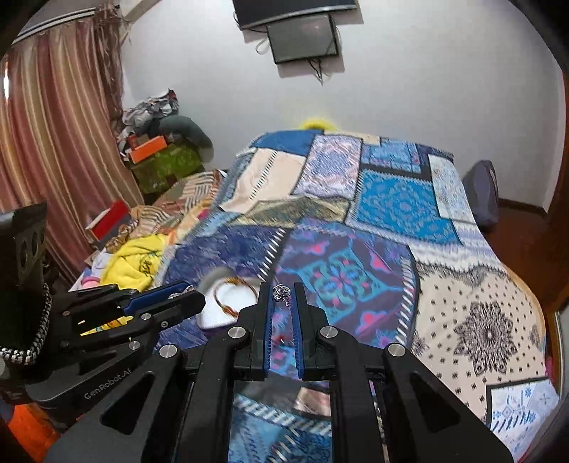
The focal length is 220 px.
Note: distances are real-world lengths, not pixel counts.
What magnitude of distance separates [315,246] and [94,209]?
1.835 metres

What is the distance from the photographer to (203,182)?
1.055m

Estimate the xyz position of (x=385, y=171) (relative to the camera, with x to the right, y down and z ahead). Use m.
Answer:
(0.307, -0.183, 0.555)

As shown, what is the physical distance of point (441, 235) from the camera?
374 mm

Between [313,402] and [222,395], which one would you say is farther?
[313,402]

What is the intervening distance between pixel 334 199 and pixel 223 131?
1373 mm

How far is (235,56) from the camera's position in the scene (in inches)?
43.15

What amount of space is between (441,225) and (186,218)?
2.289 feet

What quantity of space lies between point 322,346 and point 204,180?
110.8cm

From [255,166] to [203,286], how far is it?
1.514 feet

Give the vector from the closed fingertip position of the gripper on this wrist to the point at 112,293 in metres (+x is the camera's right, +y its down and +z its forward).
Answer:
(-0.130, 0.009, 0.003)

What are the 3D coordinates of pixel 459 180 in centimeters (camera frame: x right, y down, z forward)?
(54.7, -16.6, 47.7)

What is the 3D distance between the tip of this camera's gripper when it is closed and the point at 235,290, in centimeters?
16.4

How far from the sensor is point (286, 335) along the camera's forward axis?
242mm

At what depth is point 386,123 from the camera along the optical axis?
1106 millimetres

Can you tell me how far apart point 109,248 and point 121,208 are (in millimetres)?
400

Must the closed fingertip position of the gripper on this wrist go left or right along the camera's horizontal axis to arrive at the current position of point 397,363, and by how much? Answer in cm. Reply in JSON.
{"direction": "right", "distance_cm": 3.9}

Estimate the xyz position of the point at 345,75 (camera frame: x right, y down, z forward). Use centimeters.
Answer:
(40.3, -94.2, 99.9)

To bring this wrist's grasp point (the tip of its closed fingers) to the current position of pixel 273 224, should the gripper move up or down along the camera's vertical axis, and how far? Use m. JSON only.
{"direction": "up", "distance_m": 0.055}

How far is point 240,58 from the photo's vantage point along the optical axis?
109.8cm

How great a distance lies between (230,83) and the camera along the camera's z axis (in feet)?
4.077

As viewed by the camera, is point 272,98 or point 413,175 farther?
point 272,98

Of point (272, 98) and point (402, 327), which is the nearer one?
point (402, 327)

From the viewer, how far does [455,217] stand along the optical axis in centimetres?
41.0

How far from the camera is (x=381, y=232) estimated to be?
37.5 centimetres

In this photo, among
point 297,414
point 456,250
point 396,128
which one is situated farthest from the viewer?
point 396,128

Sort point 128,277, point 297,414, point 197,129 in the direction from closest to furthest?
point 297,414 < point 128,277 < point 197,129
